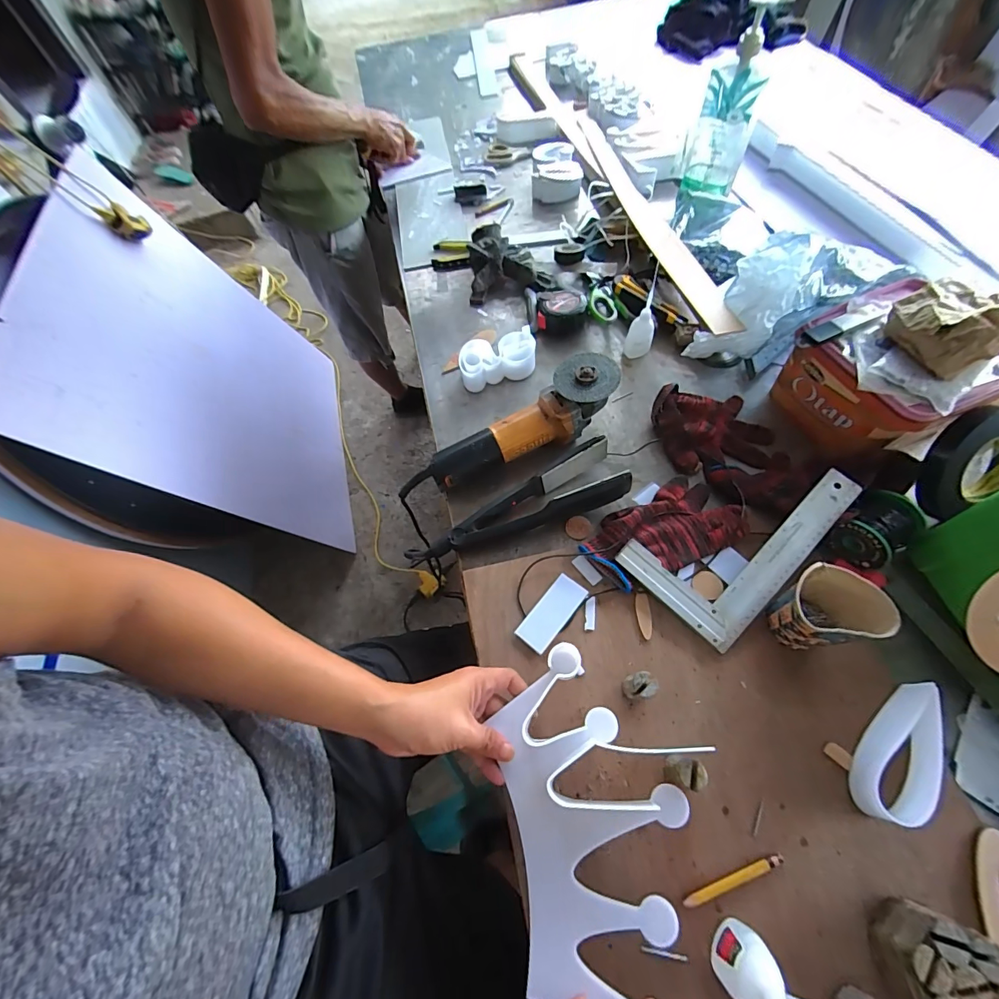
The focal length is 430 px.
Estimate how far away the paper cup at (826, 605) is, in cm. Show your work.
Edges: (767, 621), (896, 606)
True size parallel to the image plane ≈ 13.2 cm
Apparent size = √((896 − 767)² + (621 − 606)²) = 130 px
Distance from the camera = focal length × true size ÷ apparent size = 430 × 13.2 ÷ 130 = 43.7 cm
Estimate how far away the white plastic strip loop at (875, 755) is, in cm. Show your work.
Edges: (903, 684), (903, 828)
True size parallel to the image plane ≈ 13.5 cm
Apparent size = 828 − 684 = 144 px
Distance from the camera = focal length × true size ÷ apparent size = 430 × 13.5 ÷ 144 = 40.3 cm
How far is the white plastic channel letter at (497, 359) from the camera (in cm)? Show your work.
Edges: (458, 369), (536, 347)
True size parallel to the image plane ≈ 13.1 cm
Apparent size = √((536 − 458)² + (369 − 347)²) = 81 px
Distance from the camera = focal length × true size ÷ apparent size = 430 × 13.1 ÷ 81 = 69.5 cm
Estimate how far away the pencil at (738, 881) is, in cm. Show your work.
Edges: (683, 905), (782, 857)
True size parallel to the image plane ≈ 9.7 cm
Apparent size = √((782 − 683)² + (905 − 857)²) = 110 px
Distance from the camera = focal length × true size ÷ apparent size = 430 × 9.7 ÷ 110 = 37.9 cm
